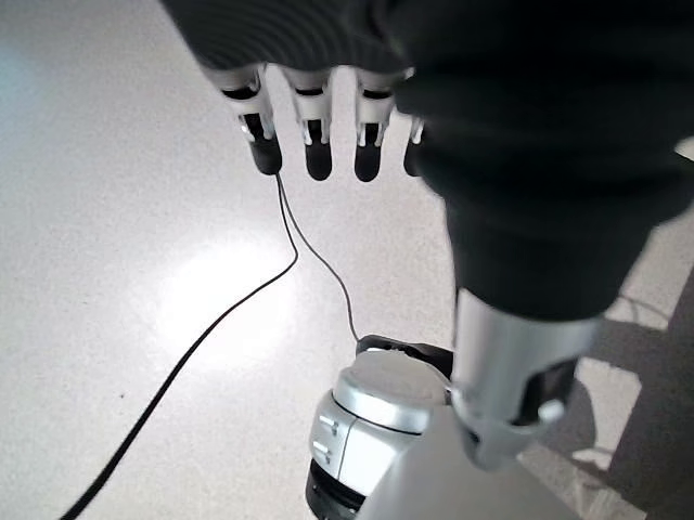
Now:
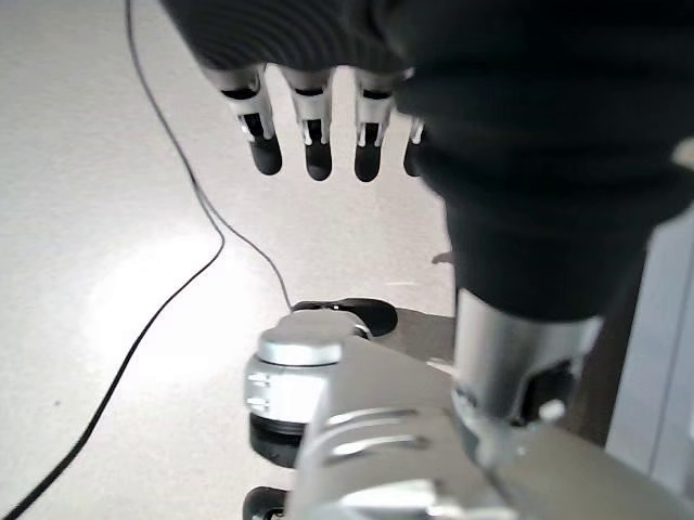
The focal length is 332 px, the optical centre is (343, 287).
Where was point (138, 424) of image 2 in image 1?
[191, 433]
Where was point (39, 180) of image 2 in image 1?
[144, 180]
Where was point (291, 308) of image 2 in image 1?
[358, 341]
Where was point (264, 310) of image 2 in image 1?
[330, 338]
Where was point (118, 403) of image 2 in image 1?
[176, 408]
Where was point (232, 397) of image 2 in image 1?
[286, 426]
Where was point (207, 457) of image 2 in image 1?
[251, 485]
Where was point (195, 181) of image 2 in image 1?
[282, 197]
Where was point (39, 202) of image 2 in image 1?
[140, 200]
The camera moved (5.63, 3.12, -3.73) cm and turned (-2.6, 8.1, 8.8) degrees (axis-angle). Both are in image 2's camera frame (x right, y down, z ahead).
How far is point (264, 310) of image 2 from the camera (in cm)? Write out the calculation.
Same point in image 1: (330, 338)
Lens distortion: small
Corrected for the turn = (330, 338) rotated by (2.6, -8.1, -8.8) degrees = (290, 328)
Shift in x = 290 − 264 = 26 px
Pixels from centre = 290 − 343 = -53 px
Depth = (focal length × move right − pixels from centre × move ahead) ÷ shift = (332 × 5.63 − (-53) × (-3.73)) ÷ 26 = (1869.16 − 197.69) ÷ 26 = 1671.47 ÷ 26 = 64.3 cm
